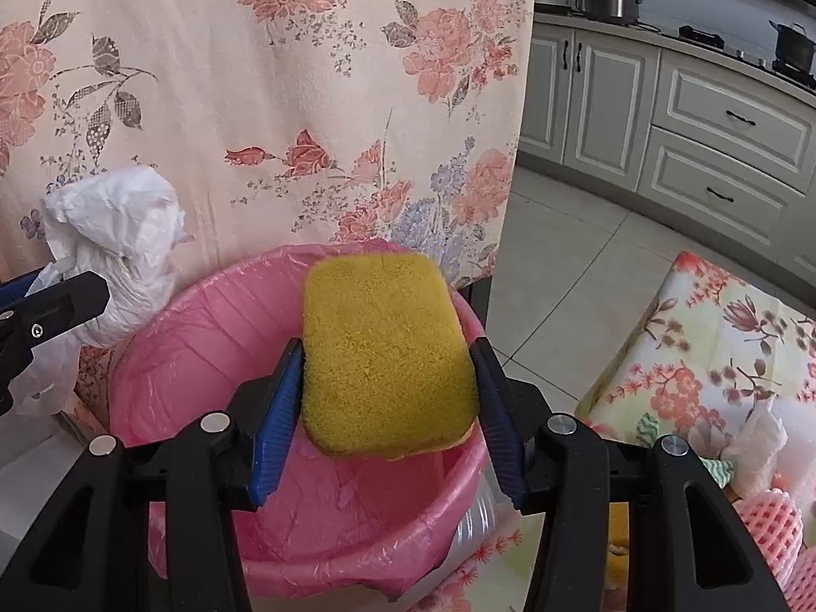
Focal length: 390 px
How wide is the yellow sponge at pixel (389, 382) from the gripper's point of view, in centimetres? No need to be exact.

5 centimetres.

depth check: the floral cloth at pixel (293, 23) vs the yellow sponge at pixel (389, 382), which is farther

The floral cloth.

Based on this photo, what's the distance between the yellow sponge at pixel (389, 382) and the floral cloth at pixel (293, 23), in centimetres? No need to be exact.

28 centimetres.

